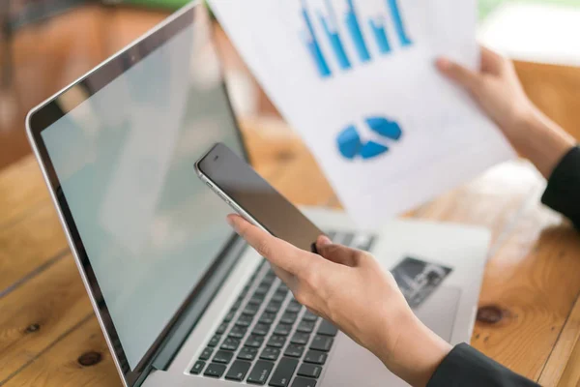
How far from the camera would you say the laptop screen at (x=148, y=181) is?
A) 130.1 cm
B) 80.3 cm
B
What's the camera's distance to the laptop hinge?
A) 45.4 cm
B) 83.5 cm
B
